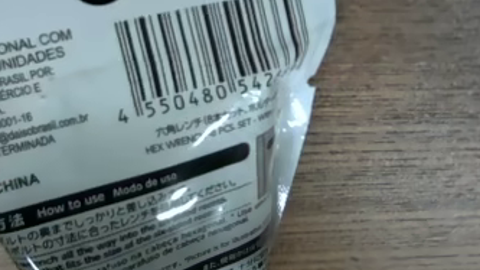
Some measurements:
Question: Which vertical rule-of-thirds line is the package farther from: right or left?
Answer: Right.

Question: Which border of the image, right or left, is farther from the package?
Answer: Right.

